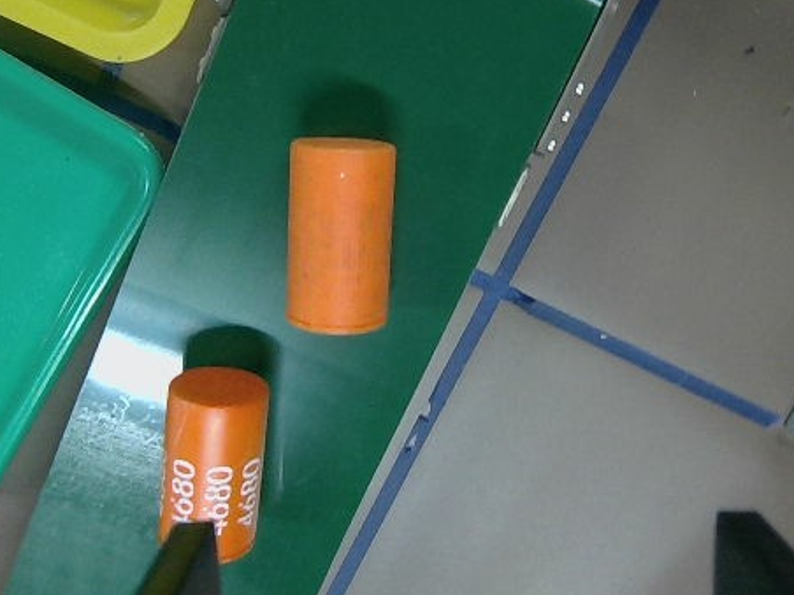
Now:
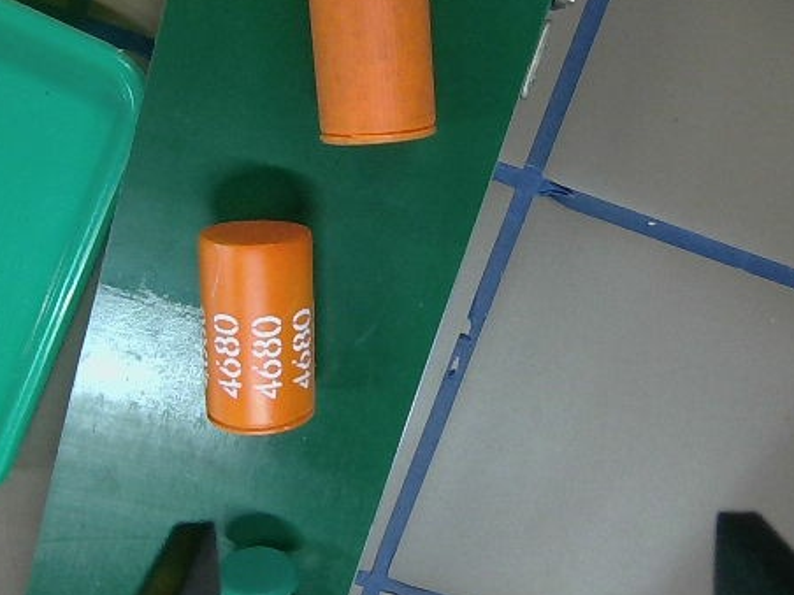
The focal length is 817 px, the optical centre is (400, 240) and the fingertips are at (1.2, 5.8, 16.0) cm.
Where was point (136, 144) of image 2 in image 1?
[148, 230]
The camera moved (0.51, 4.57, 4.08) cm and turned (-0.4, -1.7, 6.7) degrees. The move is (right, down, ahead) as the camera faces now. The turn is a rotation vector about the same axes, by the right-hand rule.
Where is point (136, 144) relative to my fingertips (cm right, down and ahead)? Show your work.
In image 1: (148, 230)
Lens distortion: small
Without the rotation = (148, 230) rotated by (0.4, 1.7, -6.7) degrees = (174, 252)
Parallax in y = 252 − 144 = 108 px
Pixels from centre = 252 − 240 = 12 px
Depth = (focal length × move down − pixels from centre × move ahead) / parallax = (817 × 4.57 − 12 × 4.08) / 108 = (3733.69 − 48.96) / 108 = 3684.73 / 108 = 34.1 cm
Right of the camera = (x − centre x) × depth / focal length = (136 − 400) × 34.1 / 817 = -11.0 cm
Down from the camera = (y − centre y) × depth / focal length = (144 − 240) × 34.1 / 817 = -4.0 cm
From the fingertips = (right, down, depth) − fingertips = (-11.0, -4.0, 34.1) − (1.2, 5.8, 16.0) = (-12.2, -9.8, 18.1) cm
Is that point where the fingertips would close? no
